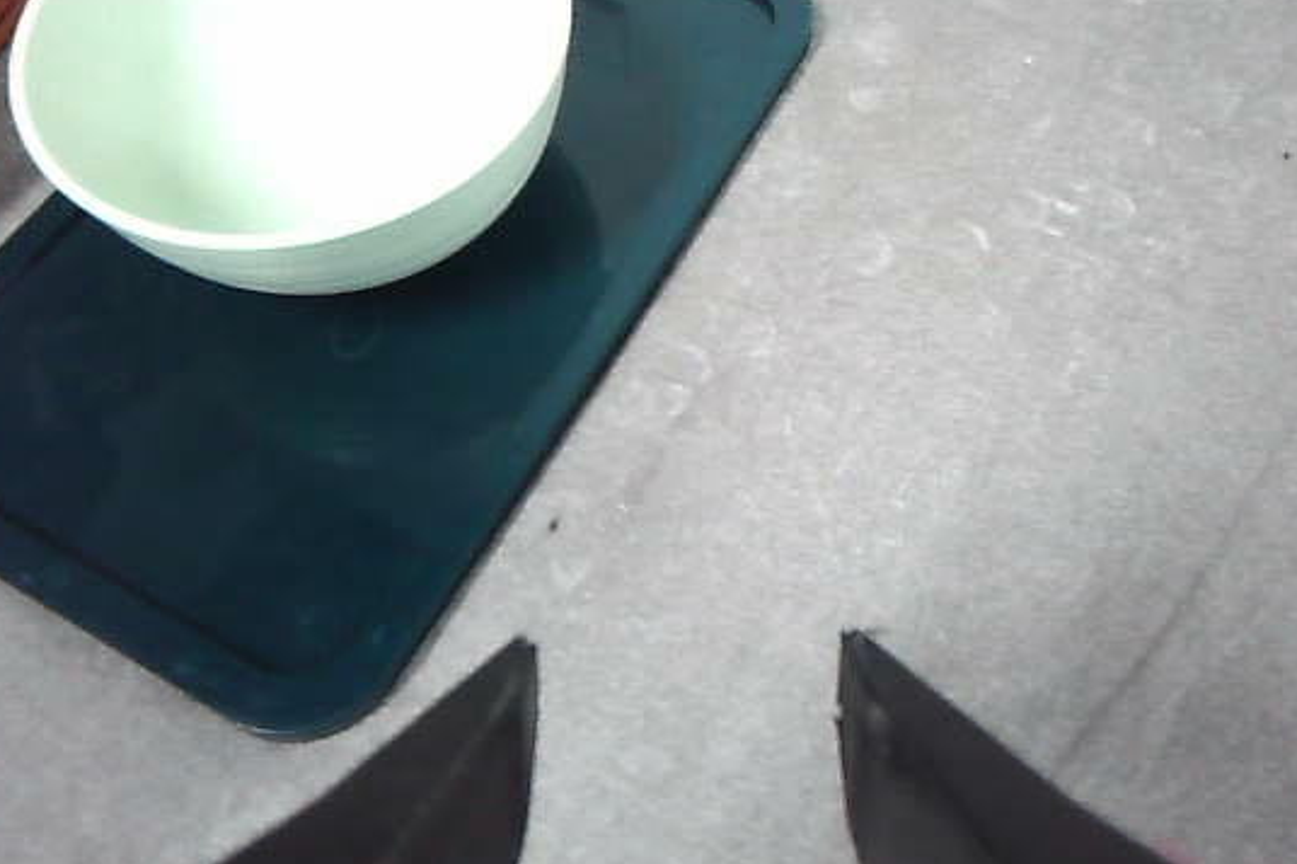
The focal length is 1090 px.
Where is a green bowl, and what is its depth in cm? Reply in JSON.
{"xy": [286, 61], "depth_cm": 31.4}
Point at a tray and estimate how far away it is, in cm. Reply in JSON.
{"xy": [180, 509], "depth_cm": 27.0}
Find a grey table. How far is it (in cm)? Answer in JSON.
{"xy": [1099, 315], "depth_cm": 29.9}
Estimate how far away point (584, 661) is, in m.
0.257
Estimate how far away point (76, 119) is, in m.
0.263
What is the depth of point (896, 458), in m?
0.280
